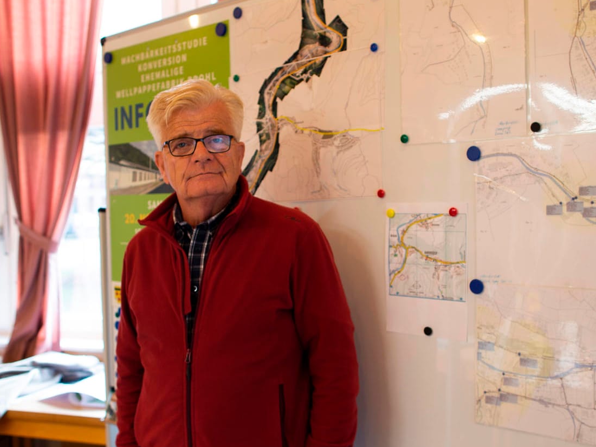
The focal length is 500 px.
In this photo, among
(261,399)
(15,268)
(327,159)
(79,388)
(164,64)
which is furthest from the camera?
(15,268)

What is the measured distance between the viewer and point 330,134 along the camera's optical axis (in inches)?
49.7

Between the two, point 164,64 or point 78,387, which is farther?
point 78,387

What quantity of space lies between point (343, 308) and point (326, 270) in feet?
0.30

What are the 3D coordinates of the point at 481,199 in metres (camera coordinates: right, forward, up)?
(0.39, 1.06, 0.05)

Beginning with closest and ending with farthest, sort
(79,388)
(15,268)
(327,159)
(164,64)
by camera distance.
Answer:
(327,159) < (164,64) < (79,388) < (15,268)

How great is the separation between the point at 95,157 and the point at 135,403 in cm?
181

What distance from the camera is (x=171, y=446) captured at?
1080mm

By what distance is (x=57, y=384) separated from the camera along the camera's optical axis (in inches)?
91.5

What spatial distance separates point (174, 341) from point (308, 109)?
0.66 m

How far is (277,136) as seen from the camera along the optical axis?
1.37 m

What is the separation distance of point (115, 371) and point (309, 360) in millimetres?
966

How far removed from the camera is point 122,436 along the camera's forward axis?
4.09 feet

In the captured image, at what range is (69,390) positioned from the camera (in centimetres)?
211

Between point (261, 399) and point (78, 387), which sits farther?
point (78, 387)

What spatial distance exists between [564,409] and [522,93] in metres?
0.64

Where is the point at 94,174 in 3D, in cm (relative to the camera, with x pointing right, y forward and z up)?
(-110, 274, 26)

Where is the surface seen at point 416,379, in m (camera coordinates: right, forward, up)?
(0.27, 1.14, -0.36)

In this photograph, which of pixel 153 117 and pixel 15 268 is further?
pixel 15 268

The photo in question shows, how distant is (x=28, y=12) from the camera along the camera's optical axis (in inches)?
103

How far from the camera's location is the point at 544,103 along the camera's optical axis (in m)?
0.99

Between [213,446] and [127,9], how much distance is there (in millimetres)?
2393

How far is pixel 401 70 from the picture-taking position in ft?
3.80
